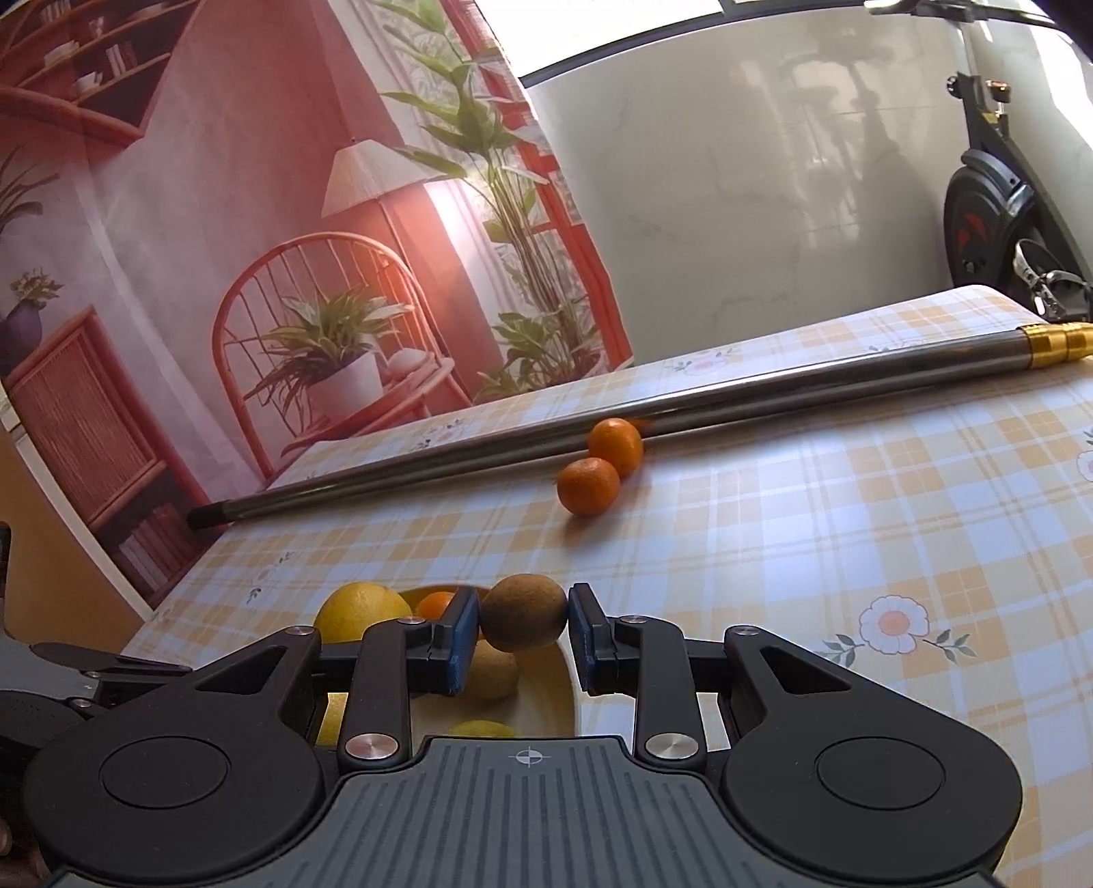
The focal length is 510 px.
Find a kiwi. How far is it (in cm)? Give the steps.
Pixel: (525, 612)
Opposite edges: (515, 574), (530, 647)
Span in the image = sqrt((530 - 515)^2 + (647 - 574)^2) = 75 px
Physical span: about 2.0 cm
Depth = focal length * physical span / span in the image = 510 * 2.0 / 75 = 13.6 cm
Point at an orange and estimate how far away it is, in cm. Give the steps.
Pixel: (586, 482)
Opposite edges: (558, 492), (620, 481)
Span in the image = sqrt((620 - 558)^2 + (492 - 481)^2) = 63 px
Physical span: about 3.8 cm
Depth = focal length * physical span / span in the image = 510 * 3.8 / 63 = 30.8 cm
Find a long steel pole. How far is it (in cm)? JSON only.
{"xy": [859, 377], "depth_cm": 27.1}
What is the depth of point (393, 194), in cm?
84.1
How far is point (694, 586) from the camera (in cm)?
23.2
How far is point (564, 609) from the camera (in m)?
0.13
